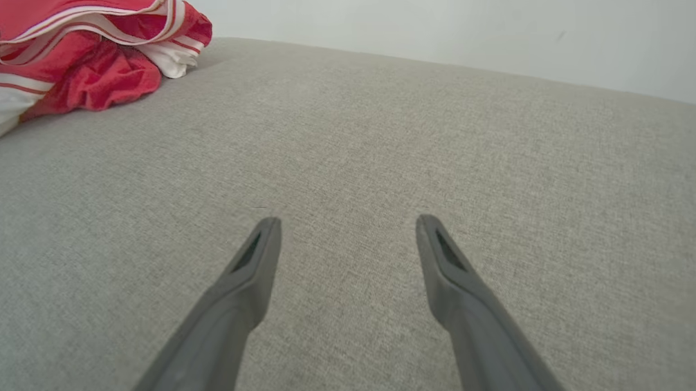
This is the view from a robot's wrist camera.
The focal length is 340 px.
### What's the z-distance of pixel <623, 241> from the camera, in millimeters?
The camera is 152 mm from pixel <623, 241>.

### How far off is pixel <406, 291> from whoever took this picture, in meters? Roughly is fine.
0.15 m or so.

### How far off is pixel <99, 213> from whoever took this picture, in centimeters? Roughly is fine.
Estimated at 22 cm.

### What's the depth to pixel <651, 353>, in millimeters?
It's about 114 mm away.

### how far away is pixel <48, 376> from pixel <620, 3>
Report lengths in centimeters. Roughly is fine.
Roughly 63 cm in a straight line.

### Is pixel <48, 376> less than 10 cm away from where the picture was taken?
no

